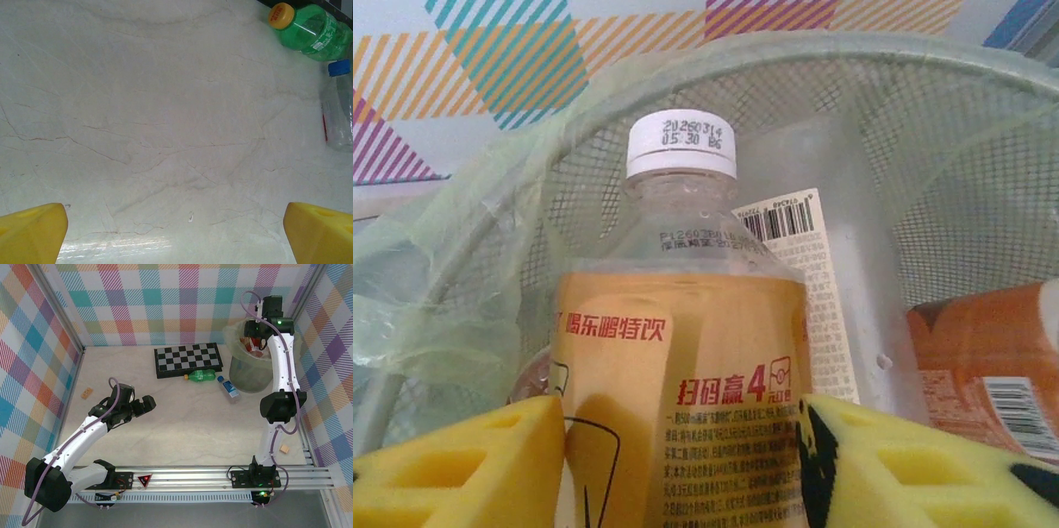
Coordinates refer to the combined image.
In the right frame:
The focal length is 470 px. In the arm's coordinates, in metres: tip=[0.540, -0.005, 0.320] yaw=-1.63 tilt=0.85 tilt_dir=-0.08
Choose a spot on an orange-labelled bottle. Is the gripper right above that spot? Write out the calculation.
Orange-labelled bottle: pixel (678, 349)
Spot straight below the gripper: (679, 419)
Offset right in the image ~ -0.001 m
Offset up in the image ~ 0.012 m
Image right, in the arm's axes = (cos(yaw), sin(yaw)) = (cos(-1.63), sin(-1.63)) = (-0.059, -0.998)
Image up, in the arm's axes = (-sin(yaw), cos(yaw)) = (0.998, -0.059)
Move = offset right * image right + offset up * image up = -0.001 * (-0.059, -0.998) + 0.012 * (0.998, -0.059) = (0.012, 0.000) m
New position = tip + move = (0.540, -0.005) + (0.012, 0.000) = (0.552, -0.005) m
Length of the move = sqrt(0.012**2 + 0.000**2) = 0.012 m
Lined up (within 0.02 m)? 0.012 < 0.02, so yes
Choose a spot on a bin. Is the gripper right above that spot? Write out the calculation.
Bin: pixel (963, 111)
Spot straight below the gripper: (679, 419)
Offset right in the image ~ 0.107 m
Offset up in the image ~ 0.107 m
Image right, in the arm's axes = (cos(yaw), sin(yaw)) = (cos(-1.63), sin(-1.63)) = (-0.059, -0.998)
Image up, in the arm's axes = (-sin(yaw), cos(yaw)) = (0.998, -0.059)
Move = offset right * image right + offset up * image up = 0.107 * (-0.059, -0.998) + 0.107 * (0.998, -0.059) = (0.100, -0.113) m
New position = tip + move = (0.540, -0.005) + (0.100, -0.113) = (0.640, -0.118) m
Length of the move = sqrt(0.100**2 + (-0.113)**2) = 0.151 m
Lined up (within 0.02 m)? 0.151 >= 0.02, so no
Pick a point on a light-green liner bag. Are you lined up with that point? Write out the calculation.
Light-green liner bag: pixel (404, 315)
Spot straight below the gripper: (679, 419)
Offset right in the image ~ -0.071 m
Offset up in the image ~ 0.027 m
Image right, in the arm's axes = (cos(yaw), sin(yaw)) = (cos(-1.63), sin(-1.63)) = (-0.059, -0.998)
Image up, in the arm's axes = (-sin(yaw), cos(yaw)) = (0.998, -0.059)
Move = offset right * image right + offset up * image up = -0.071 * (-0.059, -0.998) + 0.027 * (0.998, -0.059) = (0.031, 0.069) m
New position = tip + move = (0.540, -0.005) + (0.031, 0.069) = (0.571, 0.064) m
Length of the move = sqrt(0.031**2 + 0.069**2) = 0.076 m
Lined up (within 0.02 m)? 0.076 >= 0.02, so no
